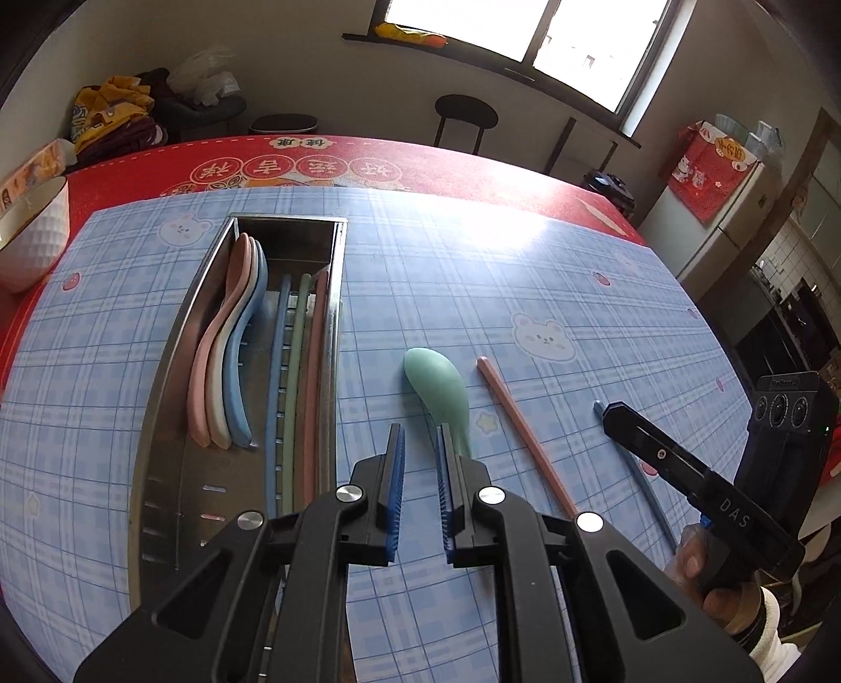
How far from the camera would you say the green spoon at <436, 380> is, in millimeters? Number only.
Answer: 193
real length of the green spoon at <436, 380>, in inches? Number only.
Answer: 2.5
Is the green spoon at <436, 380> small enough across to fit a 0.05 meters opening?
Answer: Yes.
